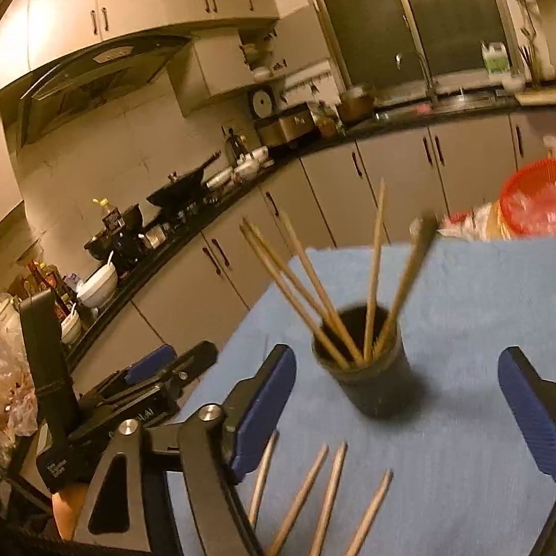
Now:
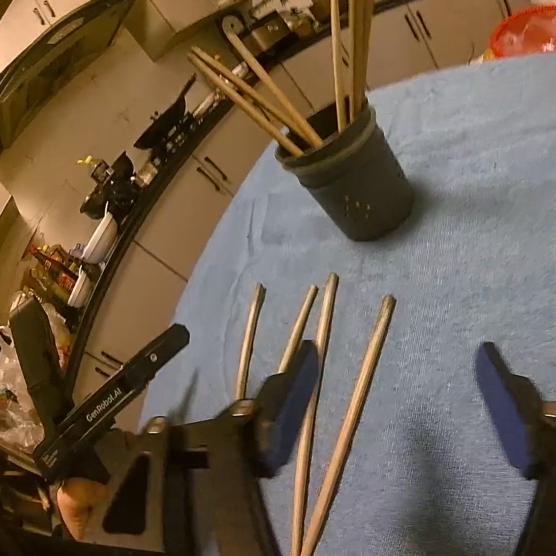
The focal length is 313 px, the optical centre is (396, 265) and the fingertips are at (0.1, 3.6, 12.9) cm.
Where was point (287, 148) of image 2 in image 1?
[323, 343]
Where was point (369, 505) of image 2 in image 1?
out of view
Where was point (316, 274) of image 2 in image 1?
[328, 434]
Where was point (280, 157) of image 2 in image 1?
[317, 356]
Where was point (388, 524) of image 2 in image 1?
out of view
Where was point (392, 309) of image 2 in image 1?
[390, 482]
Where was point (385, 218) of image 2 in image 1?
[392, 405]
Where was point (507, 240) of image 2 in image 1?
[484, 443]
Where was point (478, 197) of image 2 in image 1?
[467, 402]
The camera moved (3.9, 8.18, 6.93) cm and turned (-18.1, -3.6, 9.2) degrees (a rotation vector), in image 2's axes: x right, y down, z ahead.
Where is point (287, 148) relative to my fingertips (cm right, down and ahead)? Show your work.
Match in image 1: (323, 343)
Lens distortion: too large to triangulate
Depth by eye ≈ 22.3 cm
Right of the camera ≈ -8.6 cm
Down from the camera ≈ -9.2 cm
From the fingertips = (right, down, depth) − fingertips = (-8.6, -9.2, 22.3) − (0.1, 3.6, 12.9) = (-8.7, -12.8, 9.4) cm
Is that point where the fingertips would close? no
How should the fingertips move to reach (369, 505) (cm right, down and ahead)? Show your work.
Match in image 1: out of view, so can't triangulate
Depth by eye ≈ 14.4 cm
Right of the camera ≈ -1.6 cm
Down from the camera ≈ 14.2 cm
From the fingertips = (right, down, depth) − fingertips = (-1.6, 14.2, 14.4) − (0.1, 3.6, 12.9) = (-1.7, 10.6, 1.5) cm
Is that point where the fingertips would close? no
